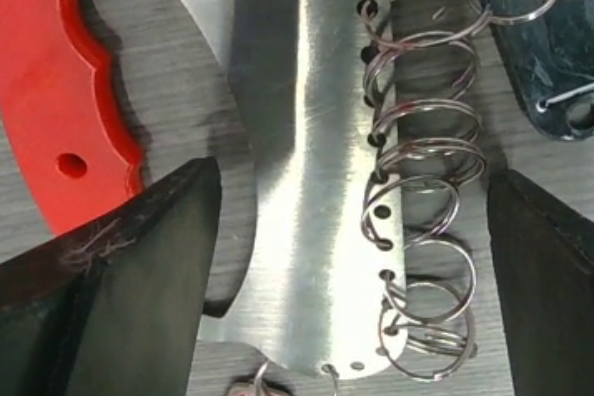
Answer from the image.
Suppose two copies of the dark-tagged key @ (563, 59) slid sideways at the same speed in opposite directions. Which way, right or left, is the one that exits the photo last going? left
Would you disagree or agree with calling it a mistake to say the dark-tagged key @ (563, 59) is right of the gripper from the camera's view? disagree
